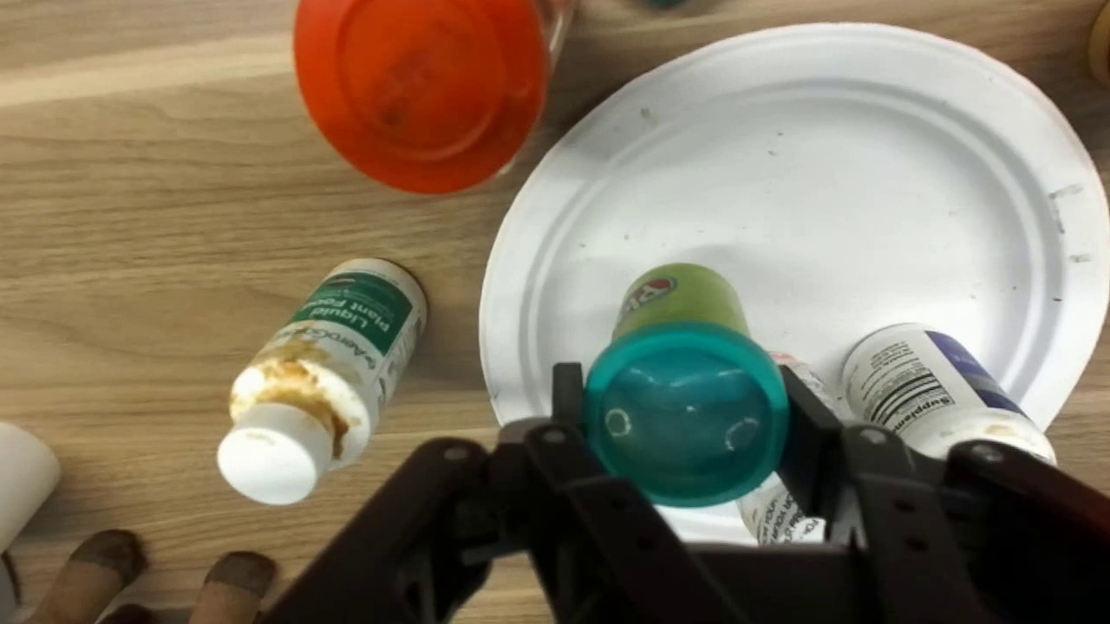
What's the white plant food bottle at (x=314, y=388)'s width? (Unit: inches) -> Maybe 1.6 inches.
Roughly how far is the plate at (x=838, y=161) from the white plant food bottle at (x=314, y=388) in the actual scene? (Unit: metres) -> I'd say 0.182 metres.
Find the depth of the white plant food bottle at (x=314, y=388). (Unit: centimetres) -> 17.9 centimetres, roughly.
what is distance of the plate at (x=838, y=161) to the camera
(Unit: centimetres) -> 21.4 centimetres.
